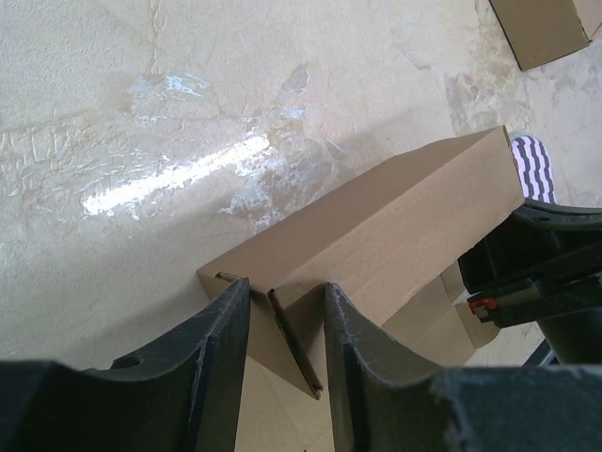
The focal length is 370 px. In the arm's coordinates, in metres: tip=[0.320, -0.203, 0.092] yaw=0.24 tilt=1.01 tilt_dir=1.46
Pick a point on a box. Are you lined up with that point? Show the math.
Box: at (381, 235)
Going straight down, the gripper lands at: (286, 289)
Error right in the image ≈ 0.043 m
Error up in the image ≈ 0.023 m
Image right, in the arm's axes = (cos(yaw), sin(yaw)) = (cos(0.24), sin(0.24)) = (0.971, 0.238)
Image up, in the arm's axes = (-sin(yaw), cos(yaw)) = (-0.238, 0.971)
Move = error right · image right + error up · image up = 0.043 · (0.971, 0.238) + 0.023 · (-0.238, 0.971) = (0.036, 0.033) m
Goal = tip + move = (0.320, -0.203) + (0.036, 0.033) = (0.356, -0.170) m
Length of the move = √(0.036² + 0.033²) = 0.049 m
Lined up (within 0.02 m)? 0.049 ≥ 0.02, so no
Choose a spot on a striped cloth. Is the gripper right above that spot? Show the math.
Striped cloth: at (531, 157)
Going straight down, the gripper lands at: (286, 289)
Error right in the image ≈ 0.303 m
Error up in the image ≈ 0.111 m
Image right, in the arm's axes = (cos(yaw), sin(yaw)) = (cos(0.24), sin(0.24)) = (0.971, 0.238)
Image up, in the arm's axes = (-sin(yaw), cos(yaw)) = (-0.238, 0.971)
Move = error right · image right + error up · image up = 0.303 · (0.971, 0.238) + 0.111 · (-0.238, 0.971) = (0.268, 0.180) m
Goal = tip + move = (0.320, -0.203) + (0.268, 0.180) = (0.588, -0.023) m
Length of the move = √(0.268² + 0.180²) = 0.323 m
Lined up (within 0.02 m)? 0.323 ≥ 0.02, so no
